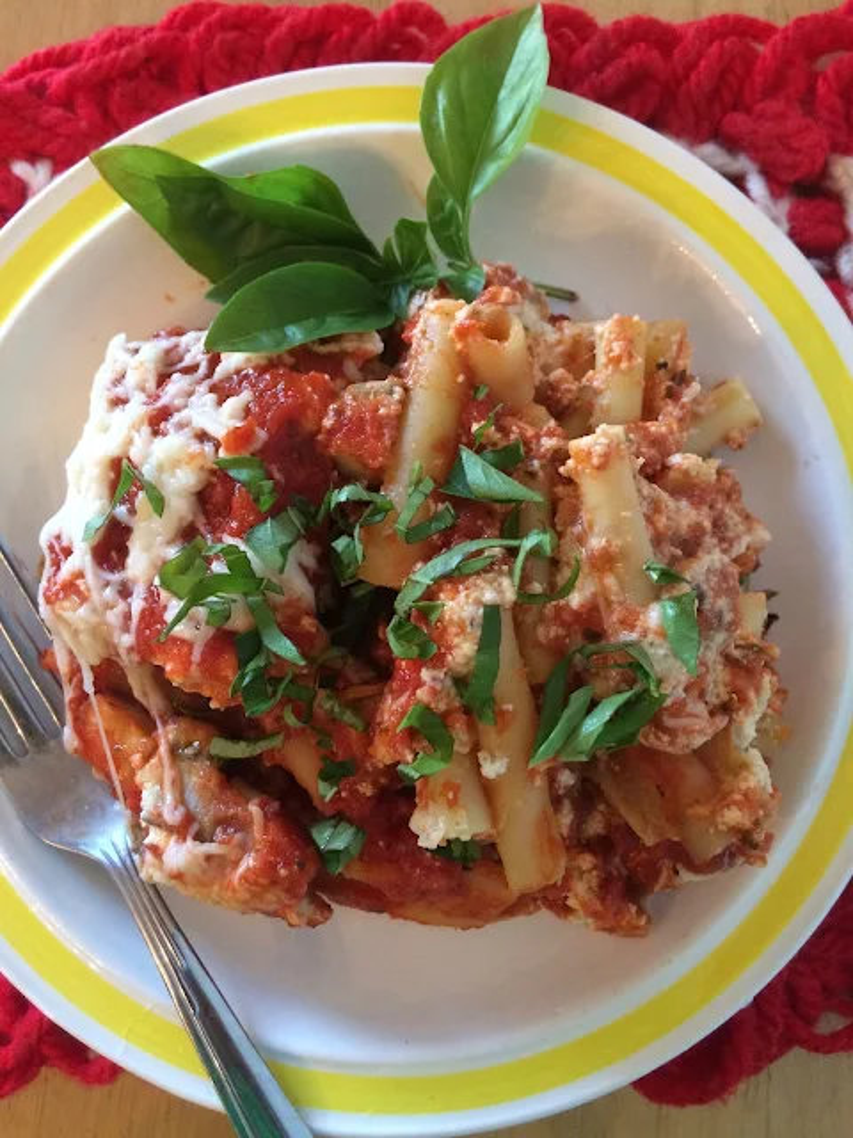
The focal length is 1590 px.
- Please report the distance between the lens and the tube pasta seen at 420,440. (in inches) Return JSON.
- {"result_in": 12.6}
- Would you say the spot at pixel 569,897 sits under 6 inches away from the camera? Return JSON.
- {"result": false}
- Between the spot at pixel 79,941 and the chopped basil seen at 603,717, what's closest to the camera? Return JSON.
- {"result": "chopped basil seen at 603,717"}
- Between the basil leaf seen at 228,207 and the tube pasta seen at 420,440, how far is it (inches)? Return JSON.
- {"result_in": 2.9}
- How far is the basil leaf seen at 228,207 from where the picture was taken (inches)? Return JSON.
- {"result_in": 13.7}
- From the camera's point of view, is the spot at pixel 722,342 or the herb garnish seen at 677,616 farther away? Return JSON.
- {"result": "spot at pixel 722,342"}
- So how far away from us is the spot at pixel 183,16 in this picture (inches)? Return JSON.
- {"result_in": 15.6}
